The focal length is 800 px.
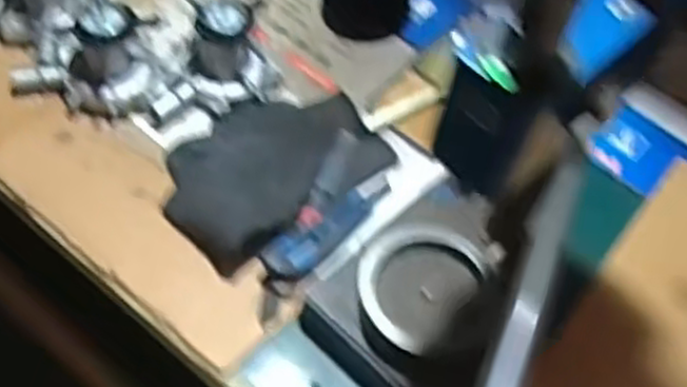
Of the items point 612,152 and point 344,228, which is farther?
point 612,152

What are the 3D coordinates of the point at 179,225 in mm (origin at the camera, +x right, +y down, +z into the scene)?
(-166, 32, 818)

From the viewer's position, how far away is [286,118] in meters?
0.905

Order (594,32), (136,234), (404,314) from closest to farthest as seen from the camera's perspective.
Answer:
(594,32) → (404,314) → (136,234)

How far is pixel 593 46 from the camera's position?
49.8 centimetres

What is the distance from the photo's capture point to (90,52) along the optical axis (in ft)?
2.804

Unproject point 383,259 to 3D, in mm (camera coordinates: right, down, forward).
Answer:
(36, 61, 743)

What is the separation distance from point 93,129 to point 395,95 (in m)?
0.345

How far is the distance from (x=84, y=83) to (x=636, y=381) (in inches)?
25.85

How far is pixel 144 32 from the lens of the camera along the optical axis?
92.7 cm

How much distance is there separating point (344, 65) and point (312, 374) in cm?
39.5

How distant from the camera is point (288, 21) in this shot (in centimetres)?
100.8

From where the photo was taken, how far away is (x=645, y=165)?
934 mm

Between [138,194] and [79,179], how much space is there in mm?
65

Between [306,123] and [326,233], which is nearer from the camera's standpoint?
[326,233]

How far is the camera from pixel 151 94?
888 millimetres

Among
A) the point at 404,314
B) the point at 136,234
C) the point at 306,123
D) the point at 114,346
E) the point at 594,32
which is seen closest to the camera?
the point at 594,32

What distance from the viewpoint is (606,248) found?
34.26 inches

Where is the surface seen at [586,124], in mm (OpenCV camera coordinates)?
(153, -43, 504)

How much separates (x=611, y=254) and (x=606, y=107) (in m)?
0.387

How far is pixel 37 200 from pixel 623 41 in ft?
1.947

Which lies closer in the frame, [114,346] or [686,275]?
[686,275]

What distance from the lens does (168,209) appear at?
830 mm
